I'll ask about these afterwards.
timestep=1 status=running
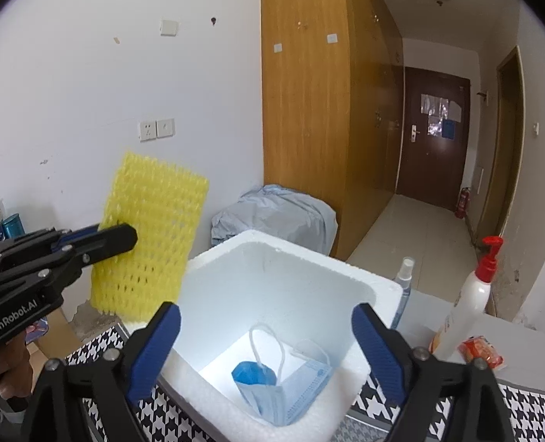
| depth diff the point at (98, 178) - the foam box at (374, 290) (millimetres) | 593 |
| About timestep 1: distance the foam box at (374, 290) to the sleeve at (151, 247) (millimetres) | 172 |
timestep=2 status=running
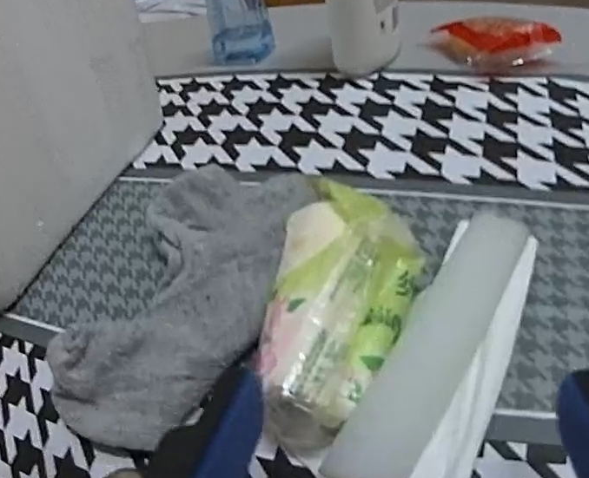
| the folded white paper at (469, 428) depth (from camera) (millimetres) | 130 |
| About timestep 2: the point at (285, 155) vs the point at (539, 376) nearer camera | point at (539, 376) |
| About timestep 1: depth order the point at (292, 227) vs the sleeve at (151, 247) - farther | point at (292, 227) |
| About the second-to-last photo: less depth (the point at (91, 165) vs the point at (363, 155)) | point at (91, 165) |
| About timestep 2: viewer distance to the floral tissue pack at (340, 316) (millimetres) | 154 |
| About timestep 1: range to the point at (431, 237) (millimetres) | 2128 |
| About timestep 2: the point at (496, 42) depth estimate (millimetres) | 295 |
